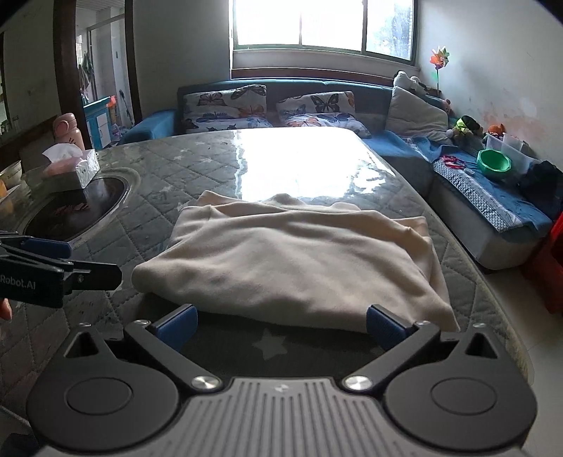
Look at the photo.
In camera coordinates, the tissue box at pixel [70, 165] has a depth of 37 cm.
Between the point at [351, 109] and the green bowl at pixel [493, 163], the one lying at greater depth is the point at [351, 109].
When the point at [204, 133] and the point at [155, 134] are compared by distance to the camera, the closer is the point at [204, 133].
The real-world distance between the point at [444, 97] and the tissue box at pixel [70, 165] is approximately 285 cm.
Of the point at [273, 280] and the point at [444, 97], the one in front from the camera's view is the point at [273, 280].
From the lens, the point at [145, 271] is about 19 cm away.
